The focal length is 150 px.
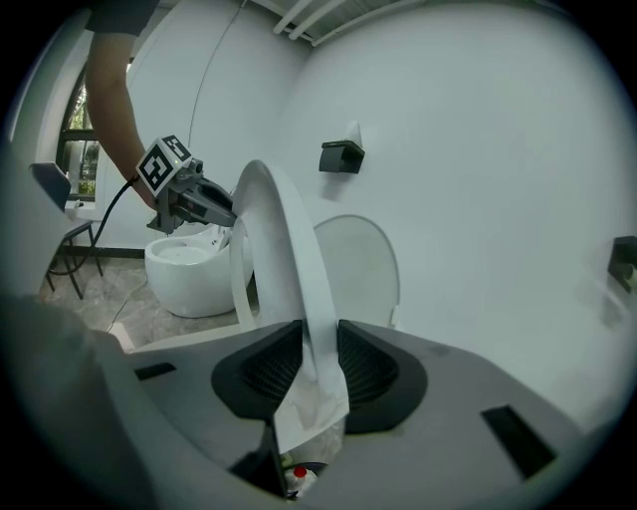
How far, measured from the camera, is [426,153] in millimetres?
400

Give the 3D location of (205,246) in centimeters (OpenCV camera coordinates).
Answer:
(-77.3, -2.3, 85.0)

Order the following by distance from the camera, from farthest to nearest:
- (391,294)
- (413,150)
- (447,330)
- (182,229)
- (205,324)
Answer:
(182,229) → (205,324) → (413,150) → (447,330) → (391,294)

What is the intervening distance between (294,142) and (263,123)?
654mm

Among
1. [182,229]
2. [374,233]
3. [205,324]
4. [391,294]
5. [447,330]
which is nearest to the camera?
[391,294]

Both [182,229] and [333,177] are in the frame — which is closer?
[333,177]

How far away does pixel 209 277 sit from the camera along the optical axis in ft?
2.207

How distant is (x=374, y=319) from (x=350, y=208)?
491 mm

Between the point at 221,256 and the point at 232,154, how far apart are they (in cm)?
112.6

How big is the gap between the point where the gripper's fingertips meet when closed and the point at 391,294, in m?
0.171

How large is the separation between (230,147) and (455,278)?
1.832 m

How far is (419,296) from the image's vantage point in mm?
417

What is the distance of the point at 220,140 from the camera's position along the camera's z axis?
1.057 meters

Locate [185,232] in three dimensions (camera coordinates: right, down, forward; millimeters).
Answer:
(-1349, -173, 1178)

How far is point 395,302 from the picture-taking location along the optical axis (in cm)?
21.8

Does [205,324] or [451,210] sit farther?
[205,324]

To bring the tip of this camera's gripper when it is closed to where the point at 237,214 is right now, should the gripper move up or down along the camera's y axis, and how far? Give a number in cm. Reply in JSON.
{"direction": "up", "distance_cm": 11.5}

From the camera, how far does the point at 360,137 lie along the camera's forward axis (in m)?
0.492

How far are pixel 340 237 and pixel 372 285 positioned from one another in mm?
124

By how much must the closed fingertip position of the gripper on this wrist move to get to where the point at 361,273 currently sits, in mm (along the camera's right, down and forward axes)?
(82, -9, 166)

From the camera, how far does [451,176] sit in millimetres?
351

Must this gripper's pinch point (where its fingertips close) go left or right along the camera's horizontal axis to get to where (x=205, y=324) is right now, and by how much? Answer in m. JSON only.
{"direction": "left", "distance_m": 0.714}

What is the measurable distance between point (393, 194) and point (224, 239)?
803 millimetres

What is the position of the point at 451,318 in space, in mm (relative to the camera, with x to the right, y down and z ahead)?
(387, 204, 340)

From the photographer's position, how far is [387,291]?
0.231 meters

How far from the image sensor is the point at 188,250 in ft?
2.647
